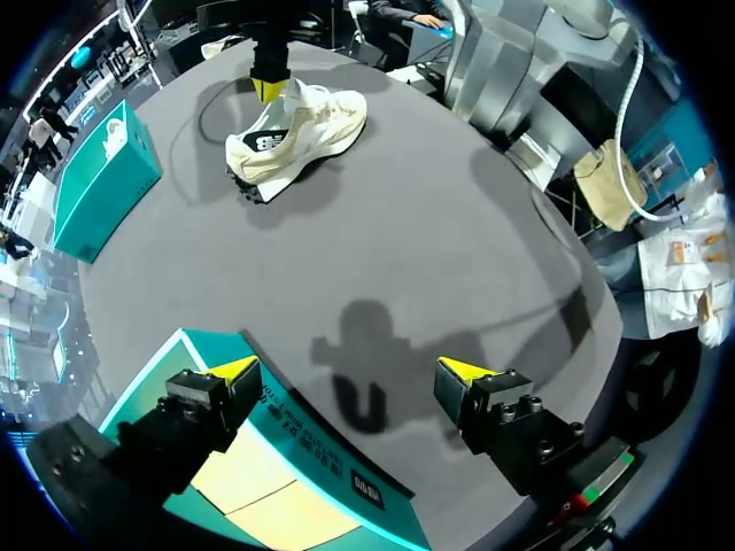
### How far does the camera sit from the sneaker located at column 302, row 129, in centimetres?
It's about 30.2 cm away.

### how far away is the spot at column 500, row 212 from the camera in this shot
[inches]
That's 15.0 in.

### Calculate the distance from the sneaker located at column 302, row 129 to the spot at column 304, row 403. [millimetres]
Close to 387 mm.

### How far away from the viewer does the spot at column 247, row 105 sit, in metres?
0.433 m from the camera.

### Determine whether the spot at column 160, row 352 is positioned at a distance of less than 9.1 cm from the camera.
No.

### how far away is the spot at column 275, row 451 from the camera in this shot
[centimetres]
Close to 15.2 cm.

